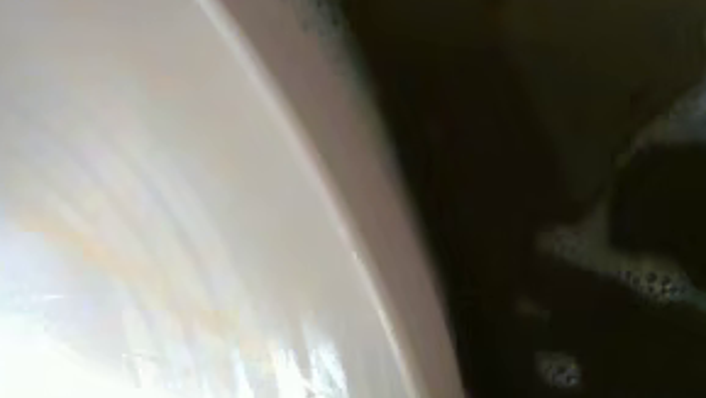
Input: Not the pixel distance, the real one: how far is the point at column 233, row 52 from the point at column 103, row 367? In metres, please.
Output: 0.056 m
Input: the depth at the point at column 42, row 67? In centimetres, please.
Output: 10.9 cm
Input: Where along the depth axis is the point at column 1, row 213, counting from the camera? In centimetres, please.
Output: 12.2 cm
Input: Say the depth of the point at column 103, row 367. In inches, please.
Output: 4.8 in
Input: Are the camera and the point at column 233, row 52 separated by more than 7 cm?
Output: Yes
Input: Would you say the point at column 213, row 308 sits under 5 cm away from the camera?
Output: No
